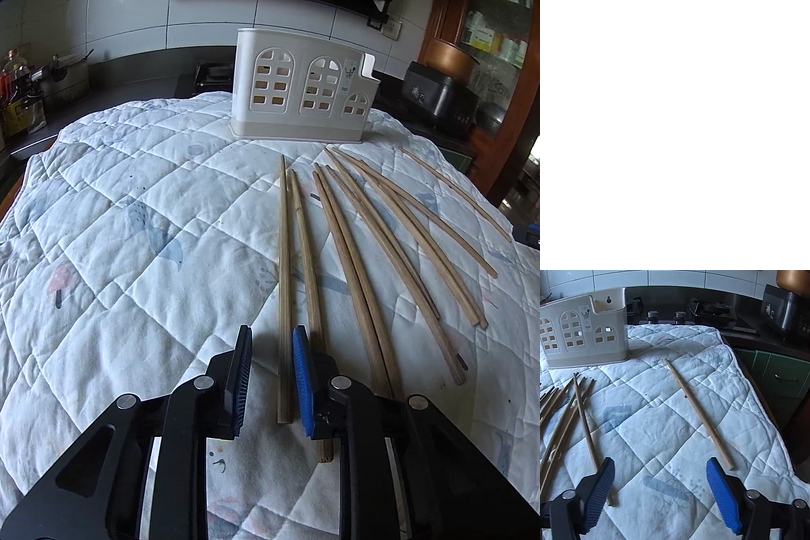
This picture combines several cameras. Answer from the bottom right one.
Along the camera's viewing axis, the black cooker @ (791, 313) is 544 millimeters out.
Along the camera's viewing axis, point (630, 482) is 156 millimeters out.
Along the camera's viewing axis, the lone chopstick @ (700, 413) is 225 millimeters out.
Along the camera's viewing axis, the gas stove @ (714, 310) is 700 millimeters out.
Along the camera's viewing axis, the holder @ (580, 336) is 273 millimeters out.
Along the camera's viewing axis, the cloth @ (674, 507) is 141 millimeters out.
